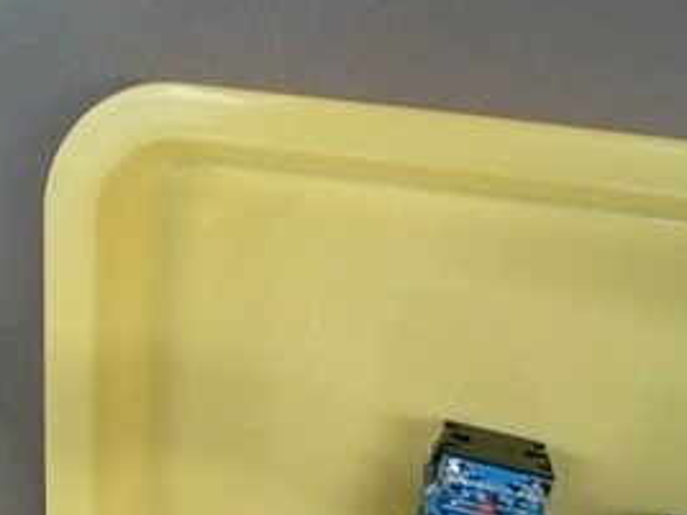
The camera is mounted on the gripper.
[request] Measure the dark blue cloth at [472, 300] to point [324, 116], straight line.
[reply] I can't see the dark blue cloth here.
